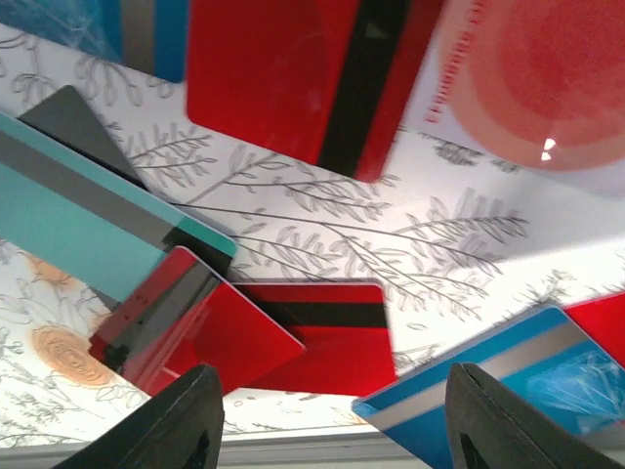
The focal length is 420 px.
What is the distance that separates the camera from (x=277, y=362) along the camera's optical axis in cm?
14.9

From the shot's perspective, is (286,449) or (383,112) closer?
(383,112)

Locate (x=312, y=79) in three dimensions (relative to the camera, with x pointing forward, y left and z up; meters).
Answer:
(0.097, 0.000, 0.036)

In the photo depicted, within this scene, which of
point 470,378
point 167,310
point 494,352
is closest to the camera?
point 470,378

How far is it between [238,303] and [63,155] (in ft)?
0.227

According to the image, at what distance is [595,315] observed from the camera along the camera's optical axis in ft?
0.359

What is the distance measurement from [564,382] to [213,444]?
105 millimetres

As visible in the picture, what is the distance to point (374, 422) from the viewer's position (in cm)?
15.9

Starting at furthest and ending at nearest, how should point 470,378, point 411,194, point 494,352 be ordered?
point 494,352 > point 411,194 > point 470,378

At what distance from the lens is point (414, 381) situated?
0.142 m

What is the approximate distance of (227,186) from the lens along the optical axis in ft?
0.392

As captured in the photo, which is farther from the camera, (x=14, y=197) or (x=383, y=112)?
(x=14, y=197)

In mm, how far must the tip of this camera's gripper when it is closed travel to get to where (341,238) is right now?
41

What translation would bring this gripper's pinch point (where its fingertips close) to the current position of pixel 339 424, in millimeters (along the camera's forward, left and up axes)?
(73, -5, -42)

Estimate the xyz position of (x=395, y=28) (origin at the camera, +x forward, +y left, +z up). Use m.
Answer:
(0.086, -0.017, 0.043)

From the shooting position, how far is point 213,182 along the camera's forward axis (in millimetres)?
120

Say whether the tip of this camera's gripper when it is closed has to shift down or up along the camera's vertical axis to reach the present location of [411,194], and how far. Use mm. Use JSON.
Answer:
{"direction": "up", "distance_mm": 45}

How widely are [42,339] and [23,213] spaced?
0.238 ft

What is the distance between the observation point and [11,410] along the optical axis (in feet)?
0.794

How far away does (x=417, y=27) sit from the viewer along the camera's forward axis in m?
0.085

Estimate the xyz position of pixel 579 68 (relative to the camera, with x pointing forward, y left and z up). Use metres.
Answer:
(0.081, -0.053, 0.033)

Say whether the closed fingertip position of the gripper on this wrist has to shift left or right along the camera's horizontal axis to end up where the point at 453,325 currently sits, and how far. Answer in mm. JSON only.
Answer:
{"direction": "right", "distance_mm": 37}

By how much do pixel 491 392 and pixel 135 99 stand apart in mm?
109

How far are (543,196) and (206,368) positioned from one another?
3.41 inches

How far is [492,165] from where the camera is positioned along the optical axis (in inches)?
3.79

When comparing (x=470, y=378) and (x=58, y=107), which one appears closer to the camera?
(x=470, y=378)

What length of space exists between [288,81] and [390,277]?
0.060 metres
